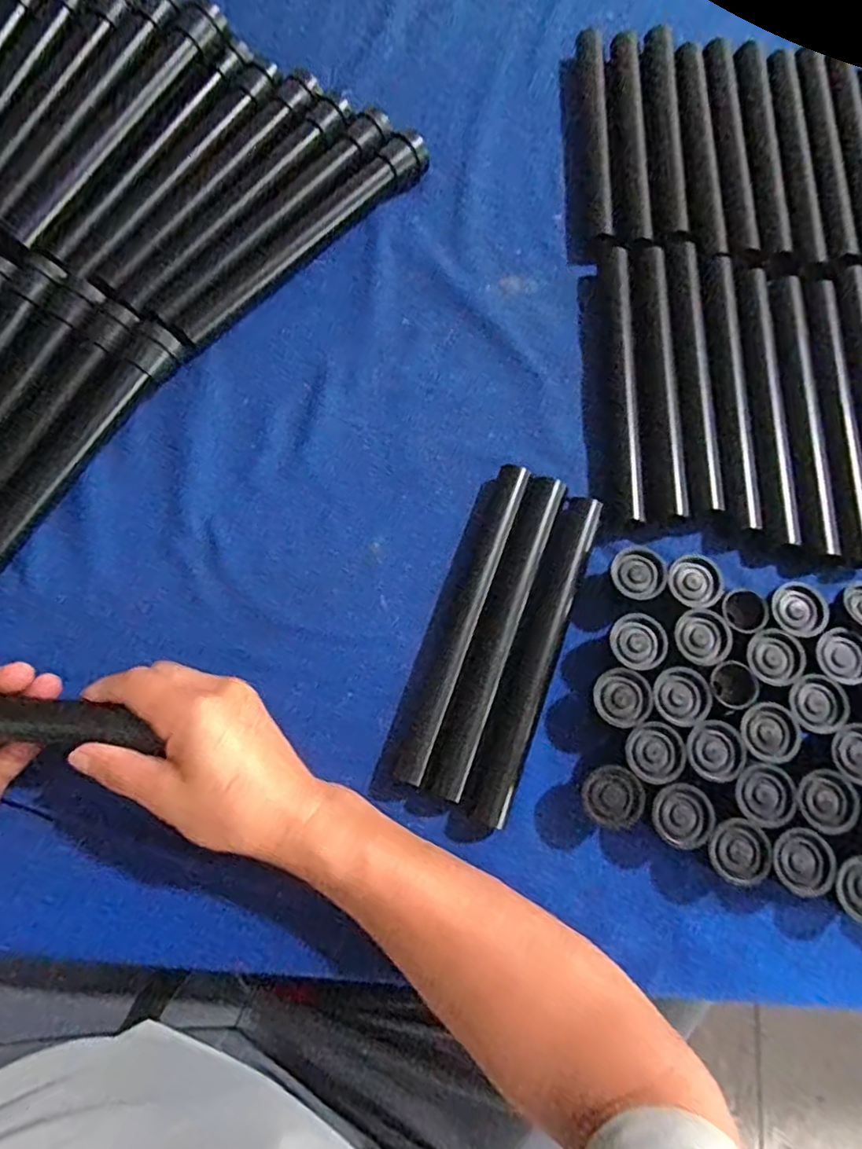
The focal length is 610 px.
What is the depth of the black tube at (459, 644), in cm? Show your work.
Opposite edges: (514, 466), (402, 784)
Real size ≈ 22.7 cm
Apparent size = √((514 − 402)² + (784 − 466)²) = 337 px
Distance = focal length × real size / apparent size = 610 × 22.7 / 337 = 41.1 cm
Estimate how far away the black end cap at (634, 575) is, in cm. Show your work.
Opposite edges: (608, 574), (666, 574)
Real size ≈ 3.8 cm
Apparent size = 666 − 608 = 58 px
Distance = focal length × real size / apparent size = 610 × 3.8 / 58 = 40.0 cm
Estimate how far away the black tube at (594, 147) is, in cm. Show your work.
Opposite edges: (587, 29), (601, 238)
Real size ≈ 17.4 cm
Apparent size = √((601 − 587)² + (238 − 29)²) = 209 px
Distance = focal length × real size / apparent size = 610 × 17.4 / 209 = 50.8 cm
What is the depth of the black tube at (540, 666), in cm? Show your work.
Opposite edges: (584, 499), (481, 826)
Real size ≈ 22.5 cm
Apparent size = √((584 − 481)² + (826 − 499)²) = 343 px
Distance = focal length × real size / apparent size = 610 × 22.5 / 343 = 40.0 cm
